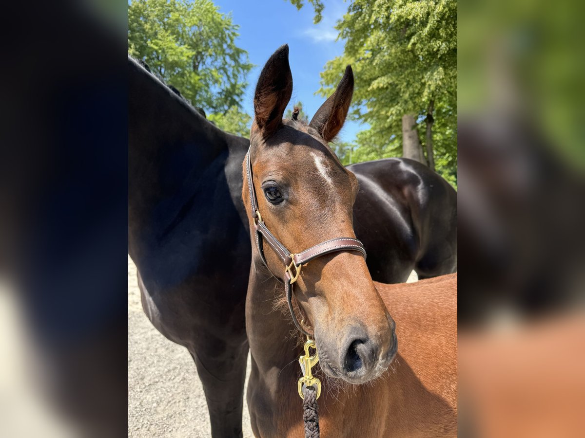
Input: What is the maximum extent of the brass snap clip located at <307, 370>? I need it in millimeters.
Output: 110 millimeters
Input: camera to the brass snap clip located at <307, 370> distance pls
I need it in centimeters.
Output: 74.4 centimeters
